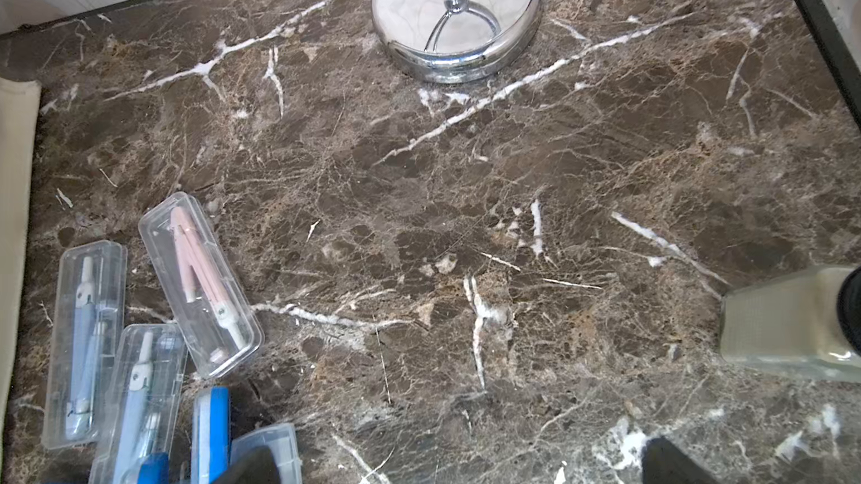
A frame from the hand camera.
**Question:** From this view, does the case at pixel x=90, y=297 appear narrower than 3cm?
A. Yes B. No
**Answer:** B

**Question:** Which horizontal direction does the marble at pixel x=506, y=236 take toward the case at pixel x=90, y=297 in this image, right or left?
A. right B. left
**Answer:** B

